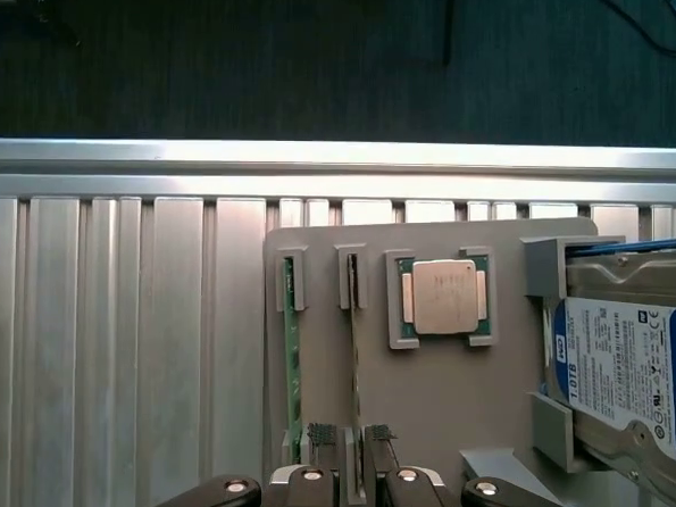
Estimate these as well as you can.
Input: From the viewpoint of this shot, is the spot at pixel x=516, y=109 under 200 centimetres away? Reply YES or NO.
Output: YES
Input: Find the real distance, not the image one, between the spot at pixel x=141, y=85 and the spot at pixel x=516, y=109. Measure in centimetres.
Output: roughly 97.0 centimetres
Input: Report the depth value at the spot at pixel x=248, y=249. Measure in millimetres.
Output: The camera is 282 millimetres from the spot at pixel x=248, y=249.
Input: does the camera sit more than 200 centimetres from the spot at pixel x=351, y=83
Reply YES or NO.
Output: NO
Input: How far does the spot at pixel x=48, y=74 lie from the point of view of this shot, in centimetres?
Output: Around 112.6 centimetres.
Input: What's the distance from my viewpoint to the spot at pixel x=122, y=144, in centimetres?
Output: I'd say 28.4 centimetres.
